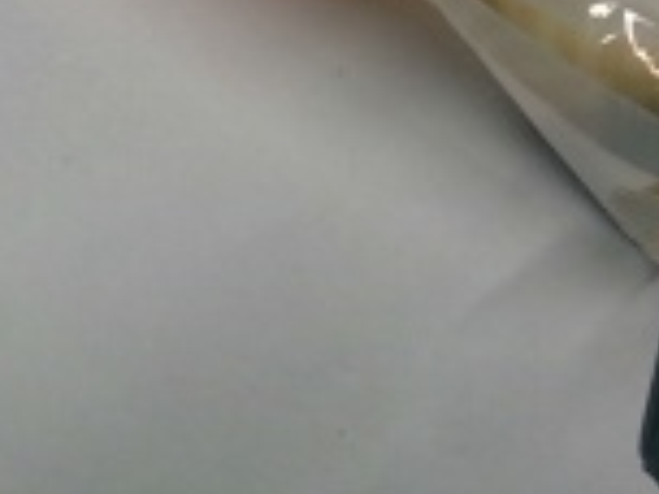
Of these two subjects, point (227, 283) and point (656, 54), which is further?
point (656, 54)

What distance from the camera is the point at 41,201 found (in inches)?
6.06

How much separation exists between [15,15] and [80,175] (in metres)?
0.05

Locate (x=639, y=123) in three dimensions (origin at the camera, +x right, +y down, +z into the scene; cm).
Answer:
(5.0, -2.0, 17.0)

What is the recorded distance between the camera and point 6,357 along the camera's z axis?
5.26 inches

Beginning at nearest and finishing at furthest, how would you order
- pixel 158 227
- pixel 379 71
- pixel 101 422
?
pixel 101 422 → pixel 158 227 → pixel 379 71

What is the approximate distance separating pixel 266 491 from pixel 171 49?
0.09 m

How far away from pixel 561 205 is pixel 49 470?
0.307 feet

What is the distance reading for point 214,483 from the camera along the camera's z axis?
0.12 metres

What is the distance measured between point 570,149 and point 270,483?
3.18 inches

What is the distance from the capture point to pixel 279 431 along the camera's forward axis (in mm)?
131

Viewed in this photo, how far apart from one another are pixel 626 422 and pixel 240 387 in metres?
0.05

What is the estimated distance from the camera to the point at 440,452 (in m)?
0.13

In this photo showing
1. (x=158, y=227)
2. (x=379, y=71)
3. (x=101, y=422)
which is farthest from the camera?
(x=379, y=71)

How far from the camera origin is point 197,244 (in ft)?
0.50

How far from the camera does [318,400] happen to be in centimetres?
13.5

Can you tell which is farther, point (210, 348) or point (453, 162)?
point (453, 162)

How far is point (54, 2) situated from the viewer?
0.618 ft

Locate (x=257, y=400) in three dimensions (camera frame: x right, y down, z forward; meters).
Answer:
(-0.011, 0.022, 0.134)

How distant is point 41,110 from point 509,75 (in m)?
0.08

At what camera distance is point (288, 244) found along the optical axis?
15.3 centimetres

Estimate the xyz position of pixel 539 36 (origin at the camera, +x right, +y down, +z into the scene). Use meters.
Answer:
(0.037, -0.038, 0.185)
